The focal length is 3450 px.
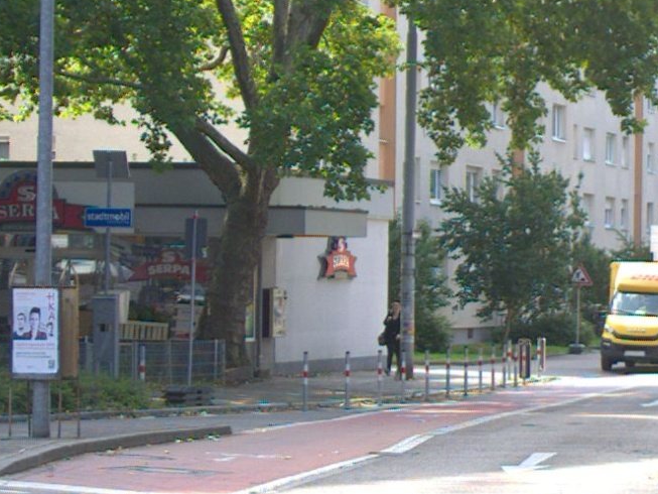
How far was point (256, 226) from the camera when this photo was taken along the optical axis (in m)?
66.4

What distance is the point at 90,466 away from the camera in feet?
98.0

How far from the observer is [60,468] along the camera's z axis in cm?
2927

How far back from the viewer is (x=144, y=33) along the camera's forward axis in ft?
200

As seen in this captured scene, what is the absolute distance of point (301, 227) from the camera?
73.2 m

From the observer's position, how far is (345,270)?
3007 inches

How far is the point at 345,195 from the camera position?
69931 millimetres

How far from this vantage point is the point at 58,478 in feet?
91.8

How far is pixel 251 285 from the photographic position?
66.2 m
